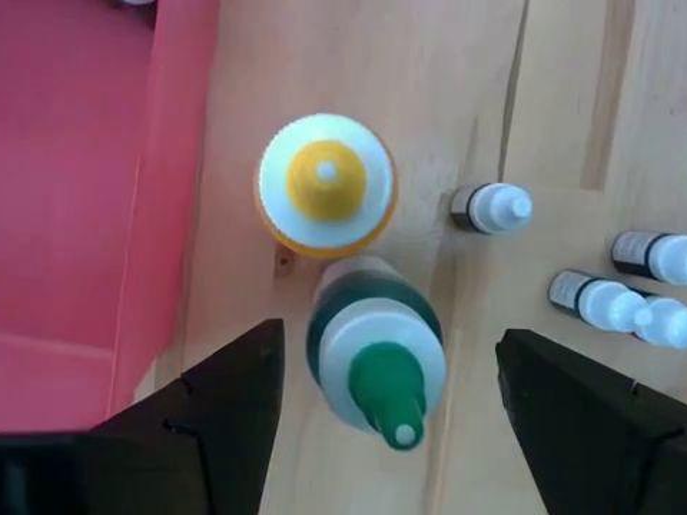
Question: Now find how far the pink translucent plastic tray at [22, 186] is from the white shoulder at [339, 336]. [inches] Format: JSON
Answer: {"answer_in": 6}

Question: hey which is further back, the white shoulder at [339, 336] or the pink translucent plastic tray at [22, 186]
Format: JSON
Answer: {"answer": "pink translucent plastic tray"}

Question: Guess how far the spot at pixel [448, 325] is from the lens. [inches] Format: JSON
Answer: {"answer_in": 8}

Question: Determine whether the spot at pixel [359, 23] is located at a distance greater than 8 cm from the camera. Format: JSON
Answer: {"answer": true}

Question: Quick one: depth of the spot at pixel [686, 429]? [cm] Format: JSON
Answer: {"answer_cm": 6}

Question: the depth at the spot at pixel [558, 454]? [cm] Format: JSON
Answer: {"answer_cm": 8}

